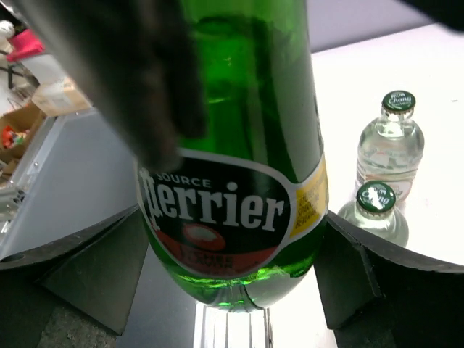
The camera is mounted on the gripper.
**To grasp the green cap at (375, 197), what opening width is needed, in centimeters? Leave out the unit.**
2.7

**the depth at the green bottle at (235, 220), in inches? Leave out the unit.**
2.9

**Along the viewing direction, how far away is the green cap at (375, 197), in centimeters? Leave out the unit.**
21.0

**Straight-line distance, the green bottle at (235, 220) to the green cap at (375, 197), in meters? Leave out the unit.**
0.171

